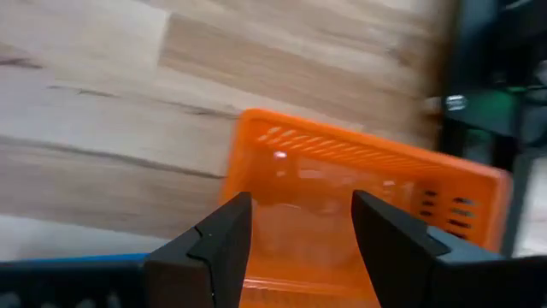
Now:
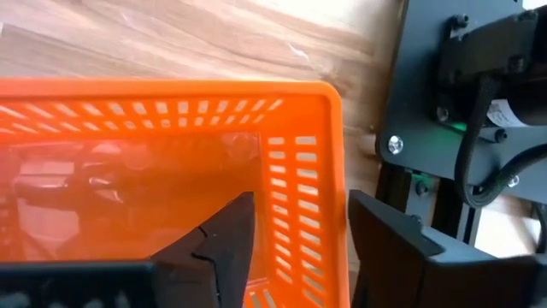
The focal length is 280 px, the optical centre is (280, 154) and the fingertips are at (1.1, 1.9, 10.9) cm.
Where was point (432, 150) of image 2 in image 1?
[489, 108]
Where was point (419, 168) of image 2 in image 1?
[477, 124]
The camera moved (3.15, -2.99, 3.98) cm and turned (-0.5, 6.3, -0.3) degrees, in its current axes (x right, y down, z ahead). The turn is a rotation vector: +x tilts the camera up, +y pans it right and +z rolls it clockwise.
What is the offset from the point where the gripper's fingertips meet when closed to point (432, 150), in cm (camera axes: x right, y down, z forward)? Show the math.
Match in image 1: (489, 108)
Lens distortion: small
Without the rotation = (489, 108) rotated by (0.5, -6.3, 0.3) degrees = (445, 110)
Parallax in y = 110 − 150 = -40 px
Pixels from centre = 110 − 154 = -44 px
Depth = (focal length × move down − pixels from centre × move ahead) ÷ parallax = (280 × (-2.99) − (-44) × 3.98) ÷ (-40) = (-837.2 − (-175.12)) ÷ (-40) = -662.08 ÷ (-40) = 16.6 cm
Right of the camera = (x − centre x) × depth ÷ focal length = (432 − 280) × 16.6 ÷ 280 = 9.0 cm
Down from the camera = (y − centre y) × depth ÷ focal length = (150 − 154) × 16.6 ÷ 280 = -0.2 cm
Offset = (right, down, depth) − fingertips = (9.0, -0.2, 16.6) − (1.1, 1.9, 10.9) = (7.9, -2.1, 5.7) cm
Would the fingertips close on that exact spot? no
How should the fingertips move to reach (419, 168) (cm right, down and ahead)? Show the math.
Match in image 1: (477, 124)
Lens distortion: small
Without the rotation = (477, 124) rotated by (0.5, -6.3, 0.3) degrees = (434, 124)
Parallax in y = 124 − 168 = -44 px
Pixels from centre = 124 − 154 = -30 px
Depth = (focal length × move down − pixels from centre × move ahead) ÷ parallax = (280 × (-2.99) − (-30) × 3.98) ÷ (-44) = (-837.2 − (-119.4)) ÷ (-44) = -717.8 ÷ (-44) = 16.3 cm
Right of the camera = (x − centre x) × depth ÷ focal length = (419 − 280) × 16.3 ÷ 280 = 8.1 cm
Down from the camera = (y − centre y) × depth ÷ focal length = (168 − 154) × 16.3 ÷ 280 = 0.8 cm
Offset = (right, down, depth) − fingertips = (8.1, 0.8, 16.3) − (1.1, 1.9, 10.9) = (7.0, -1.1, 5.4) cm
Would the fingertips close on that exact spot? no
